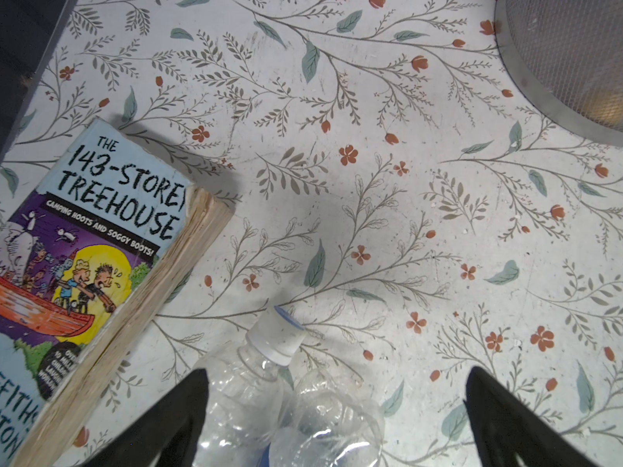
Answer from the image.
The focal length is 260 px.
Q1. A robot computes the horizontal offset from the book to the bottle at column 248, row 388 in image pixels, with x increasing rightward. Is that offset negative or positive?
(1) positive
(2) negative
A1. (1) positive

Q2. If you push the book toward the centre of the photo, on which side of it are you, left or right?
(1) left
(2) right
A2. (1) left

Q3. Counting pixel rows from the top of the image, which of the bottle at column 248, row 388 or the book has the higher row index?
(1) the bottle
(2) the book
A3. (1) the bottle

